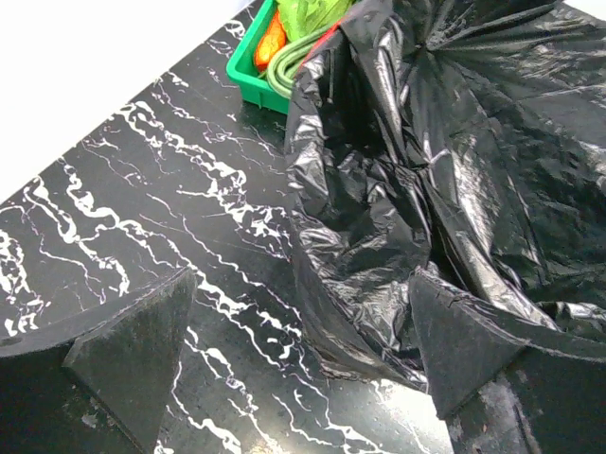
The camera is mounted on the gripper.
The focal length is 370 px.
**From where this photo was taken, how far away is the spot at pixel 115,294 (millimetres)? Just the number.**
436

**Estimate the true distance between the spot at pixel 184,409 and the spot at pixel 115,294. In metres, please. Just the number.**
0.156

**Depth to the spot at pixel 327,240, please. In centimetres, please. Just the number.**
20.3

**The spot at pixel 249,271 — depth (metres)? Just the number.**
0.454

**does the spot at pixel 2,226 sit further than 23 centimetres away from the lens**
yep

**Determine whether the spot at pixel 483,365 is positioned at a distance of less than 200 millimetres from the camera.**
yep

